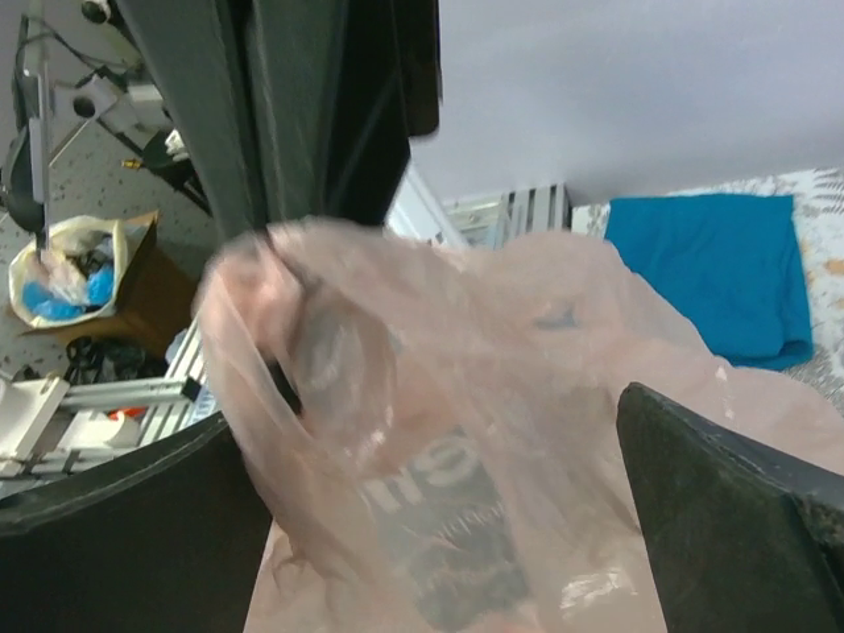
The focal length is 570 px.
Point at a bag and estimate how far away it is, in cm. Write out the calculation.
Pixel: (79, 231)
Endpoints: (9, 280), (128, 262)
Size in the image = √((128 - 9)² + (280 - 262)²) = 120 px
True size ≈ 35.0 cm
Depth = focal length × true size / size in the image = 570 × 35.0 / 120 = 166.2 cm
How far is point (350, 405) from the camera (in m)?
0.107
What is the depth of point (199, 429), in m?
0.107
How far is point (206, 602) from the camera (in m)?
0.098
